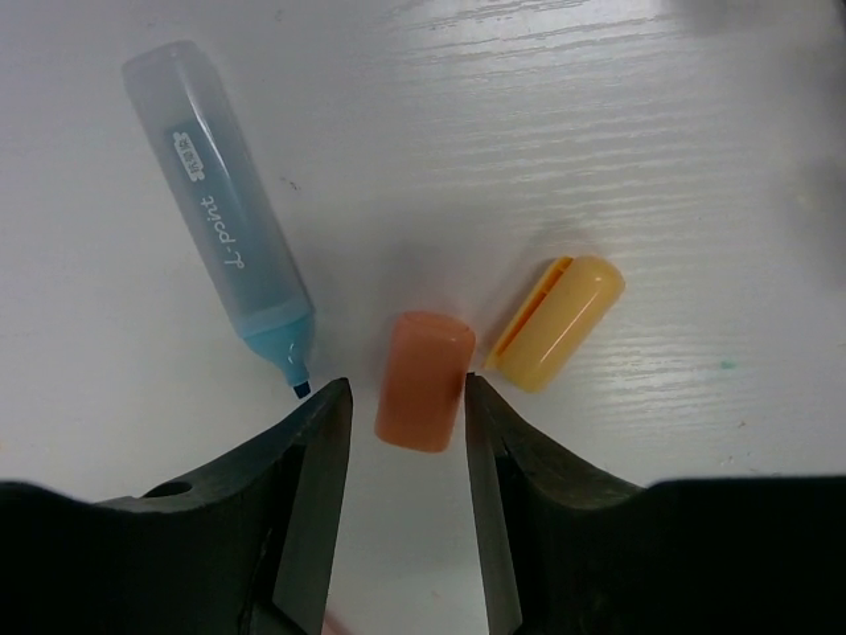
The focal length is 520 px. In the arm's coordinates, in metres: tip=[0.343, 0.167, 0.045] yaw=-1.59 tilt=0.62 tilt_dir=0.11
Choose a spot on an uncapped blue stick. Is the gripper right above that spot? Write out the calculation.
Uncapped blue stick: pixel (218, 230)
Where the gripper would land: (409, 382)
Offset right in the image ~ -0.052 m
Offset up in the image ~ 0.045 m
Image right, in the arm's axes = (cos(yaw), sin(yaw)) = (cos(-1.59), sin(-1.59)) = (-0.019, -1.000)
Image up, in the arm's axes = (-sin(yaw), cos(yaw)) = (1.000, -0.019)
Move = offset right * image right + offset up * image up = -0.052 * (-0.019, -1.000) + 0.045 * (1.000, -0.019) = (0.046, 0.051) m
Target = tip + move = (0.343, 0.167) + (0.046, 0.051) = (0.389, 0.218) m
Distance to move = sqrt(0.046**2 + 0.051**2) = 0.069 m
Lined up (within 0.02 m)? 0.069 >= 0.02, so no
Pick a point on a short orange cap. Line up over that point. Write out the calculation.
Short orange cap: pixel (423, 382)
Where the gripper would land: (409, 382)
Offset right in the image ~ 0.004 m
Offset up in the image ~ 0.000 m
Image right, in the arm's axes = (cos(yaw), sin(yaw)) = (cos(-1.59), sin(-1.59)) = (-0.019, -1.000)
Image up, in the arm's axes = (-sin(yaw), cos(yaw)) = (1.000, -0.019)
Move = offset right * image right + offset up * image up = 0.004 * (-0.019, -1.000) + 0.000 * (1.000, -0.019) = (0.000, -0.004) m
Target = tip + move = (0.343, 0.167) + (0.000, -0.004) = (0.343, 0.163) m
Distance to move = sqrt(0.000**2 + (-0.004)**2) = 0.004 m
Lined up before moving (within 0.02 m)? 0.004 < 0.02, so yes
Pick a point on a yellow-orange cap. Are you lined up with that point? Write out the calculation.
Yellow-orange cap: pixel (555, 324)
Where the gripper would land: (409, 382)
Offset right in the image ~ 0.041 m
Offset up in the image ~ 0.020 m
Image right, in the arm's axes = (cos(yaw), sin(yaw)) = (cos(-1.59), sin(-1.59)) = (-0.019, -1.000)
Image up, in the arm's axes = (-sin(yaw), cos(yaw)) = (1.000, -0.019)
Move = offset right * image right + offset up * image up = 0.041 * (-0.019, -1.000) + 0.020 * (1.000, -0.019) = (0.019, -0.041) m
Target = tip + move = (0.343, 0.167) + (0.019, -0.041) = (0.362, 0.126) m
Distance to move = sqrt(0.019**2 + (-0.041)**2) = 0.045 m
Lined up (within 0.02 m)? 0.045 >= 0.02, so no
